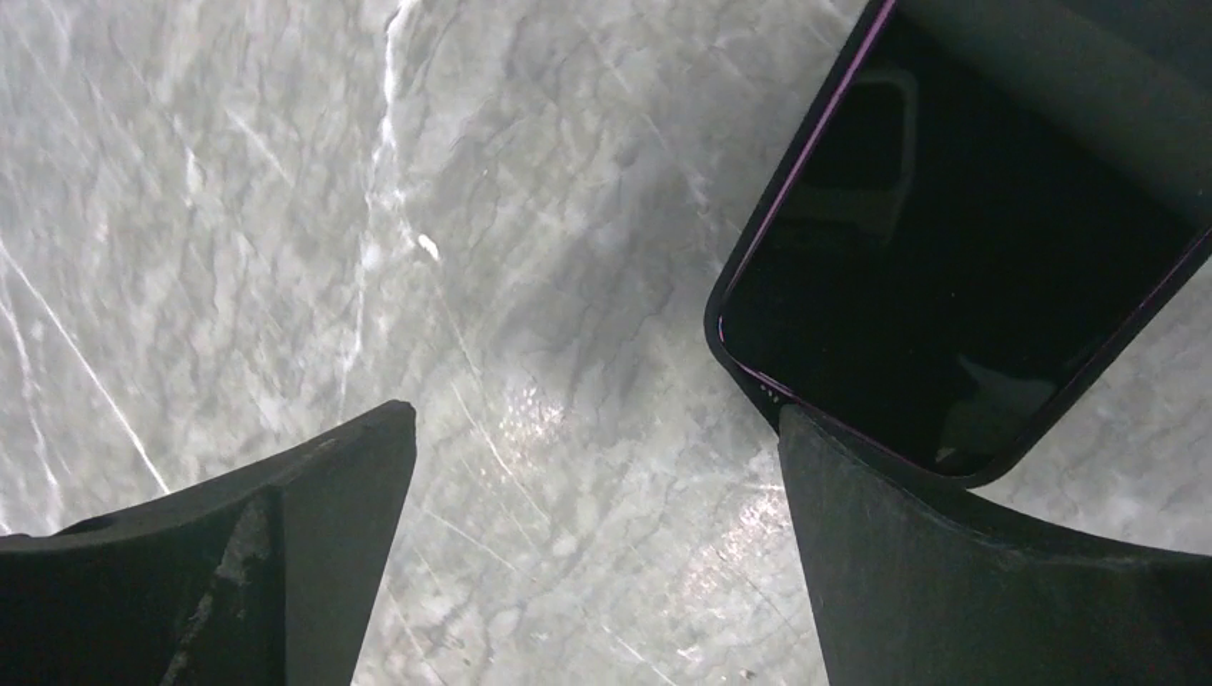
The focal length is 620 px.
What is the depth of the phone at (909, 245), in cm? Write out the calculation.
Real size: about 8.0 cm
Endpoints: (796, 146), (1077, 394)
Size in pixels = sqrt((1077 - 796)^2 + (394 - 146)^2) = 375 px
Distance from the camera = focal length * real size / size in pixels = 620 * 8.0 / 375 = 13.2 cm
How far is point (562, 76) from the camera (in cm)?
14.9
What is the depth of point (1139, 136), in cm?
11.6
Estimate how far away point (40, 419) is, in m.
0.243
